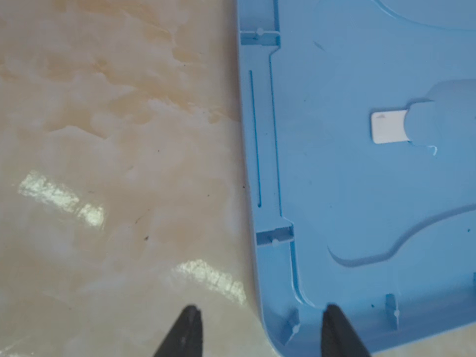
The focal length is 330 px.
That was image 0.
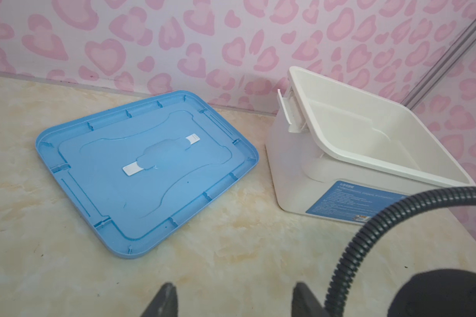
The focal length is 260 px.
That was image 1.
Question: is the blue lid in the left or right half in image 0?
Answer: right

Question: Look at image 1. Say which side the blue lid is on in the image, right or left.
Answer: left

